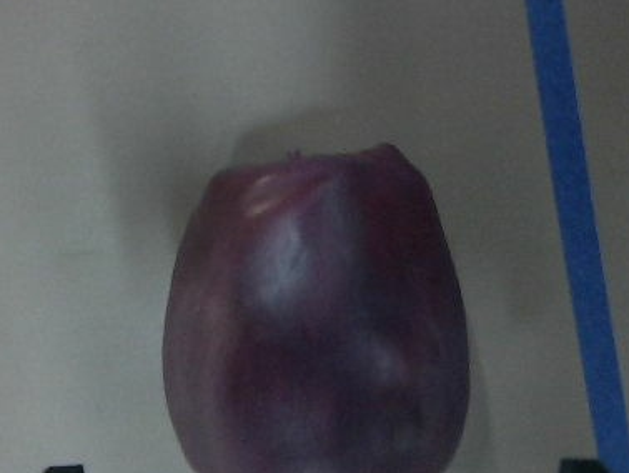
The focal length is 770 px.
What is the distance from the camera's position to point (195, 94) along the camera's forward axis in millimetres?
215

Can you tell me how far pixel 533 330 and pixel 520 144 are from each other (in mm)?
53

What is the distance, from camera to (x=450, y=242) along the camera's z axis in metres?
0.222

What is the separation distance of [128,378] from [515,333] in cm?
11.4

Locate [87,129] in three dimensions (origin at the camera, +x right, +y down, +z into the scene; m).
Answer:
(-0.065, -0.031, 0.217)

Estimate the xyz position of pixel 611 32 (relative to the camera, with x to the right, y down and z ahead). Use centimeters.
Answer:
(7.9, -5.5, 21.1)

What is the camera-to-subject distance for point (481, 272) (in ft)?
0.734

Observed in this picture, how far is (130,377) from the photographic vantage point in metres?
0.231

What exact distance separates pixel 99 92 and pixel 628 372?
0.170 meters

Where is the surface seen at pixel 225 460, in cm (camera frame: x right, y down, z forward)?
(-2.2, 5.4, 18.9)

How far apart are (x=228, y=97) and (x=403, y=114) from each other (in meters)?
0.049

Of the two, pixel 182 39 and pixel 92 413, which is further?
pixel 92 413

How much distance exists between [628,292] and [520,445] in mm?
54

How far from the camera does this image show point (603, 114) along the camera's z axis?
8.46 inches

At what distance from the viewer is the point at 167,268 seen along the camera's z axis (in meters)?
0.225

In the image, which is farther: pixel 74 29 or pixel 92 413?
pixel 92 413

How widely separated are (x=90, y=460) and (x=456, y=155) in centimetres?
14.3

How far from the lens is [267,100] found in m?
0.215

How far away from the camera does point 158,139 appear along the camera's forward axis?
218 millimetres

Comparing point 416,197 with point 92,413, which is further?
point 92,413

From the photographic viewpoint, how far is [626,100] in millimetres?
214
